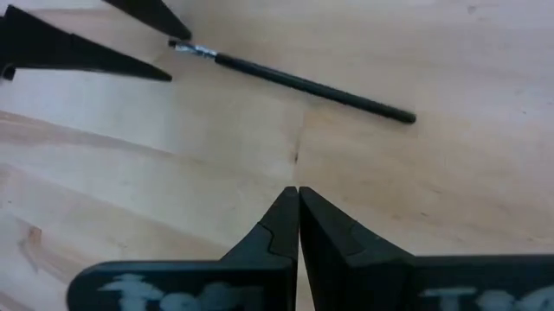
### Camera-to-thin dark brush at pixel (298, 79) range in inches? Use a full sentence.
The thin dark brush at pixel (298, 79) appears at a camera distance of 5.5 inches.

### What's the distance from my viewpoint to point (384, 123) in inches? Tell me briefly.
The distance from the camera to point (384, 123) is 5.0 inches.

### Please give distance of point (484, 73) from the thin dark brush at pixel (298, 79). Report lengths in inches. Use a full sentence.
Point (484, 73) and the thin dark brush at pixel (298, 79) sit about 3.1 inches from each other.

